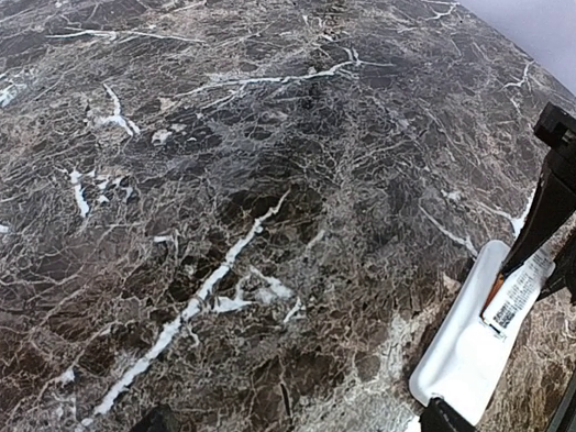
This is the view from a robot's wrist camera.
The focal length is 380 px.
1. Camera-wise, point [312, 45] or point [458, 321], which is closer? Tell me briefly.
Between point [312, 45] and point [458, 321], the lens is nearest to point [458, 321].
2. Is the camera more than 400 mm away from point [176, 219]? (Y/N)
N.
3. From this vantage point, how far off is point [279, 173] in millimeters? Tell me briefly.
From where the picture was taken, point [279, 173] is about 254 mm away.
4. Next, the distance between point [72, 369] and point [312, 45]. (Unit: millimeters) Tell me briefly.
distance from point [72, 369] to point [312, 45] is roughly 346 mm
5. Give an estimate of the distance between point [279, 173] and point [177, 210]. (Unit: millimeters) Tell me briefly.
The distance of point [279, 173] from point [177, 210] is about 74 mm.
